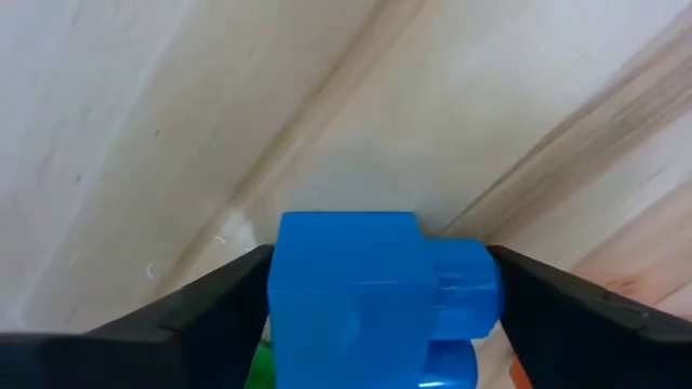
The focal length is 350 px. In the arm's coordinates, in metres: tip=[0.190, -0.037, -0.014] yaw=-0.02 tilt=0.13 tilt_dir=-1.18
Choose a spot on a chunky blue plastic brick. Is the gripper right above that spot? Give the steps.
Chunky blue plastic brick: pixel (362, 297)
Where the gripper would land: (381, 258)
Gap right in the picture: about -0.008 m
Gap up in the picture: about 0.013 m (measured parallel to the ground, though from here the point appears below the landing spot)
Picture right, in the arm's axes = (cos(yaw), sin(yaw)) = (cos(-0.02), sin(-0.02)) = (1.000, -0.020)
Picture up, in the arm's axes = (-sin(yaw), cos(yaw)) = (0.020, 1.000)
Move = gap right * picture right + gap up * picture up = -0.008 * (1.000, -0.020) + 0.013 * (0.020, 1.000) = (-0.008, 0.013) m
Target = tip + move = (0.190, -0.037) + (-0.008, 0.013) = (0.182, -0.024) m
Length of the move = sqrt((-0.008)^2 + 0.013^2) = 0.015 m
Lined up (within 0.02 m)? 0.015 < 0.02, so yes
